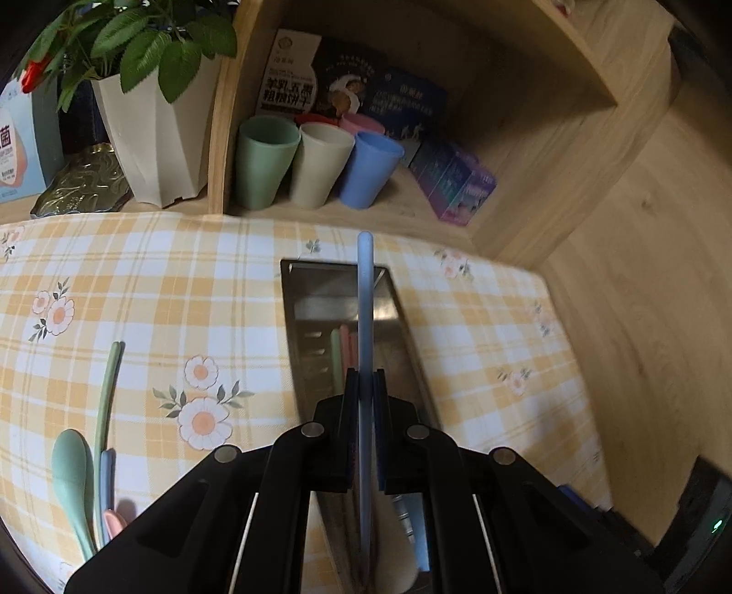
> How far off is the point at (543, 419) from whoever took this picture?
The point at (543, 419) appears at a camera distance of 27.1 centimetres.
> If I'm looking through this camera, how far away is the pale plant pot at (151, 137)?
Relative to the camera, the pale plant pot at (151, 137) sits at a depth of 17.8 centimetres.
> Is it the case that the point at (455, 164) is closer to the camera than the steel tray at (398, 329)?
no
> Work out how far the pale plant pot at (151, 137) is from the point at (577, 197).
Going straight from the pale plant pot at (151, 137) to the point at (577, 197) covers 55.9 centimetres.
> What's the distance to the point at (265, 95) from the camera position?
Seen from the camera, the point at (265, 95) lies at a depth of 31.9 centimetres.
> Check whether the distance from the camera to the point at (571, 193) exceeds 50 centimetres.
no
